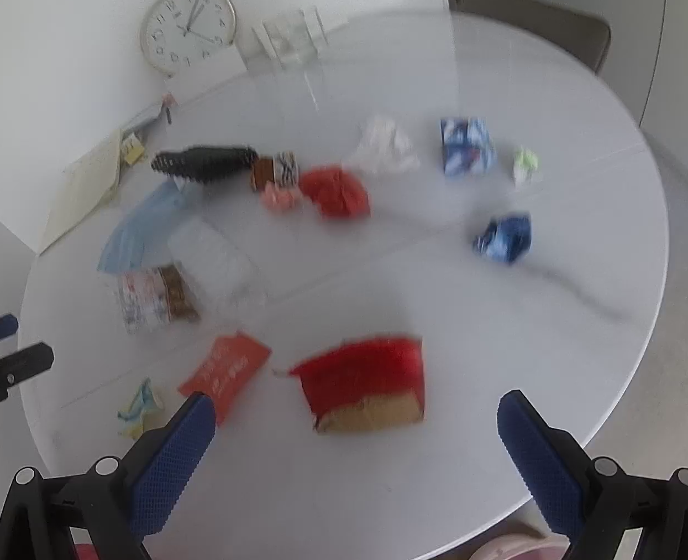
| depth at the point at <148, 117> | 0.696 metres. |
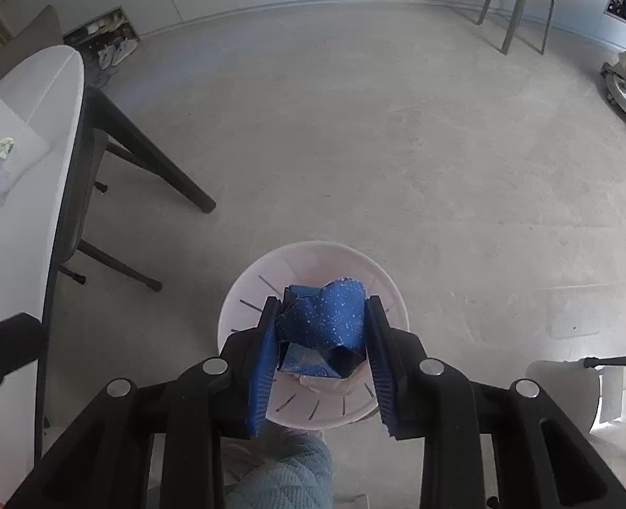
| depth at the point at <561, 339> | 0.773 metres. |
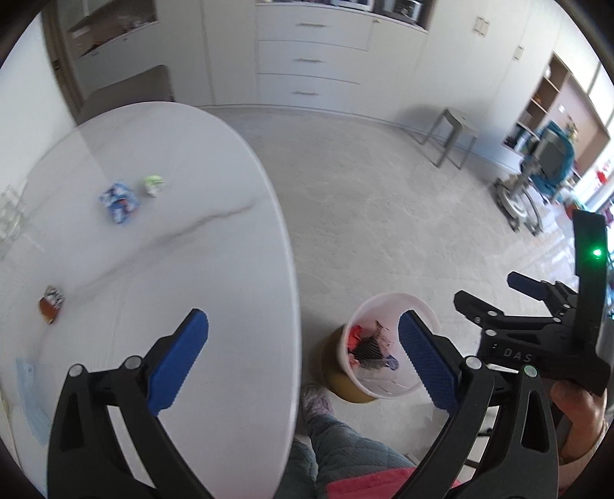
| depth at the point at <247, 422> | 0.205 metres. |
